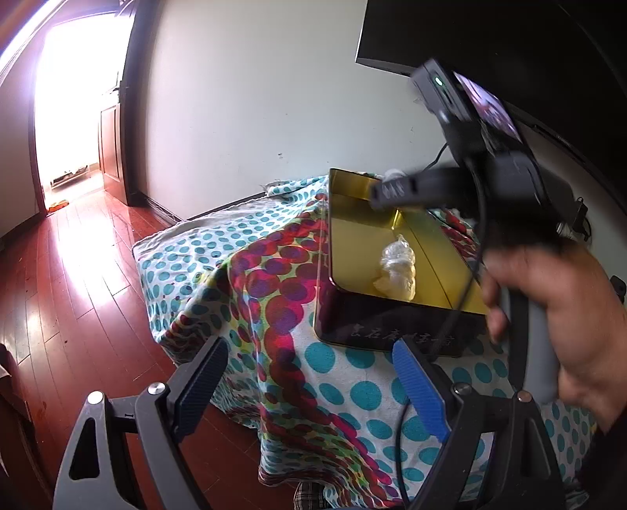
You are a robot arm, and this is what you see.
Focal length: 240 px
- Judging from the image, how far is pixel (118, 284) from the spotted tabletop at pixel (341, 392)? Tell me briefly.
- roughly 46.5 inches
